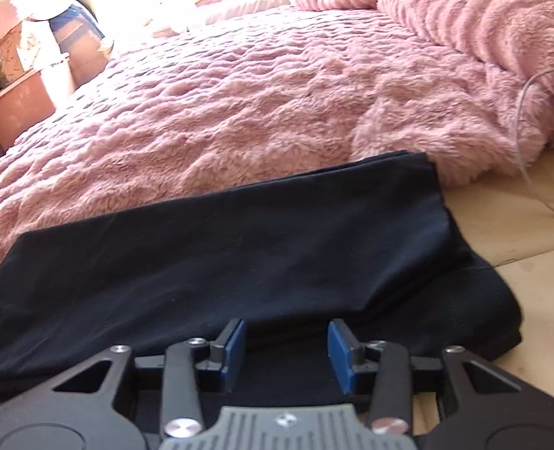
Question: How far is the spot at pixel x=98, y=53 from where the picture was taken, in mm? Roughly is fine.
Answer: 1779 mm

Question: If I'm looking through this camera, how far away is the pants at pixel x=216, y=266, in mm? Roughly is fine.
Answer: 220 mm

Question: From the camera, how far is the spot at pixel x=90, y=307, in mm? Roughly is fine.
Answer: 223 mm

